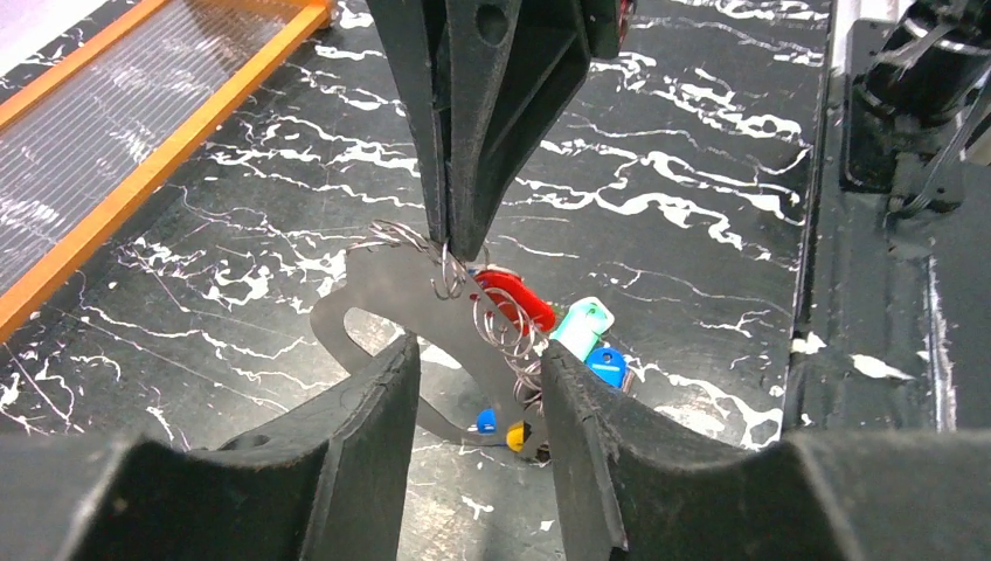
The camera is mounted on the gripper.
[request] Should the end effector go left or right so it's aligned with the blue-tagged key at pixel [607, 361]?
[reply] Measured against the claw, the blue-tagged key at pixel [607, 361] lies right.
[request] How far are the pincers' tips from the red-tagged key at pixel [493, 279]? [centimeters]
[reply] Straight-line range from the fingertips to the red-tagged key at pixel [493, 279]: 3.7 centimeters.
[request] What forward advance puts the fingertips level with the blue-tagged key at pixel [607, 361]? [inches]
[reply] The remaining forward travel before the fingers are even with the blue-tagged key at pixel [607, 361] is 2.3 inches.
